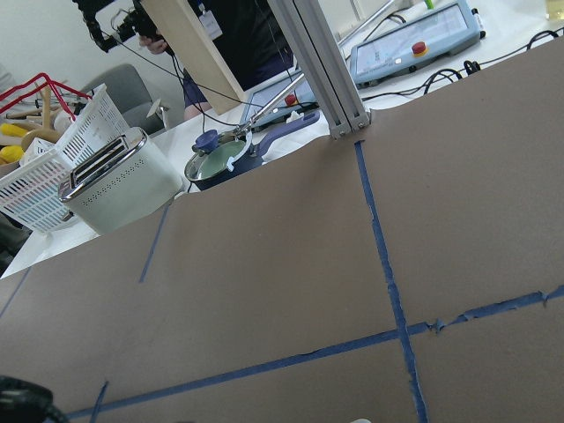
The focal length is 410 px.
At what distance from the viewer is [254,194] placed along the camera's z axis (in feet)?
2.269

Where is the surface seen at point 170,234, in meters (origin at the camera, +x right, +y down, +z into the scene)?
(-0.203, 0.044, 0.735)

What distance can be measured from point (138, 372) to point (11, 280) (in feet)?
2.031

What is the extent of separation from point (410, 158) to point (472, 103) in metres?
0.124

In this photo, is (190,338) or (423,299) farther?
(190,338)

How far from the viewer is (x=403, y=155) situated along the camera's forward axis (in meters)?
0.572

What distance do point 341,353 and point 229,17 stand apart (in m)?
1.197

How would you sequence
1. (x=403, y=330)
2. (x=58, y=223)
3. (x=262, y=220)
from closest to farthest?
(x=403, y=330) < (x=262, y=220) < (x=58, y=223)

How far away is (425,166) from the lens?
53.4 cm

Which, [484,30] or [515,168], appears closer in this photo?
[515,168]

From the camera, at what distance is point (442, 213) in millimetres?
466

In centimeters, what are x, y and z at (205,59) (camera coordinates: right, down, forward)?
(-23.0, -44.8, 121.1)

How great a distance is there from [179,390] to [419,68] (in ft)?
2.615

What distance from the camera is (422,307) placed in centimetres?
39.8

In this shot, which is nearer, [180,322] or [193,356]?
[193,356]

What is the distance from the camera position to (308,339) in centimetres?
43.5

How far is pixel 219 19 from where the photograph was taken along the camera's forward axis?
4.253 ft

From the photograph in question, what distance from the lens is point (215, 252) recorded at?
630 millimetres

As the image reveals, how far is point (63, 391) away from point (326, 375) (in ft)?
1.342

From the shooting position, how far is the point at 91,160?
1002mm

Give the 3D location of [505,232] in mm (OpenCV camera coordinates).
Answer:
(224, 22, 411)

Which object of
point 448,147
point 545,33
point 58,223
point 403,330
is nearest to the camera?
point 403,330

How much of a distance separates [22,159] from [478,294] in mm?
1212
